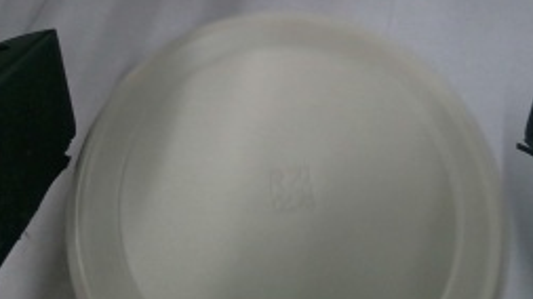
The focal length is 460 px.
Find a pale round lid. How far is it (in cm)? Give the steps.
Location: (285, 217)
Edges: (76, 178), (496, 178)
Size in the image = 496 - 76 = 420 px
Physical size ~ 9.9 cm
Distance = focal length * physical size / size in the image = 460 * 9.9 / 420 = 10.8 cm
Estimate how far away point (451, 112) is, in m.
0.12
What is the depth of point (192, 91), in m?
0.12
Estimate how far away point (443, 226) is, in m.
0.11
